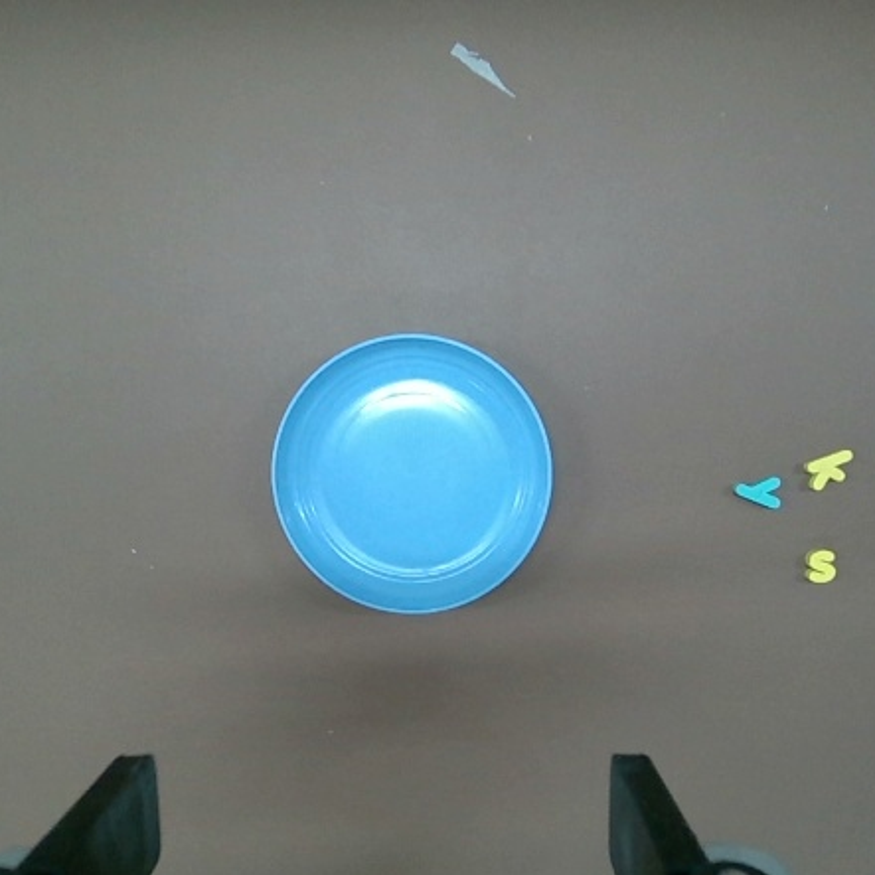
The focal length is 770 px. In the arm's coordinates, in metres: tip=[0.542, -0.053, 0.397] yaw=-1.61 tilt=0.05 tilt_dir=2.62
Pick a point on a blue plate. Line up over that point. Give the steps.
Blue plate: at (409, 475)
Where the gripper would land: (434, 495)
Gap right in the picture ≈ -0.018 m
Gap up in the picture ≈ 0.015 m
Picture right, in the arm's axes = (cos(yaw), sin(yaw)) = (cos(-1.61), sin(-1.61)) = (-0.039, -0.999)
Picture up, in the arm's axes = (-sin(yaw), cos(yaw)) = (0.999, -0.039)
Move = gap right × picture right + gap up × picture up = -0.018 × (-0.039, -0.999) + 0.015 × (0.999, -0.039) = (0.016, 0.017) m
New position = tip + move = (0.542, -0.053) + (0.016, 0.017) = (0.558, -0.036) m
Length of the move = √(0.016² + 0.017²) = 0.023 m
Lined up before the move (within 0.02 m)? 0.023 ≥ 0.02, so no
